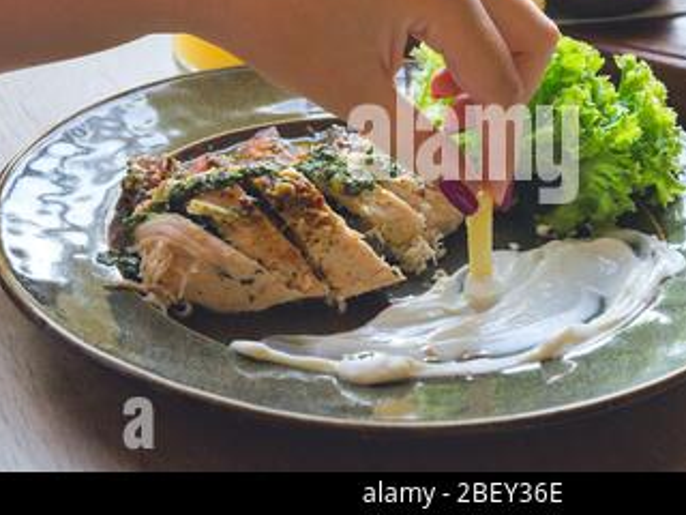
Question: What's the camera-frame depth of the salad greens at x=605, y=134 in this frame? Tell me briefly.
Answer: 29.0 inches from the camera.

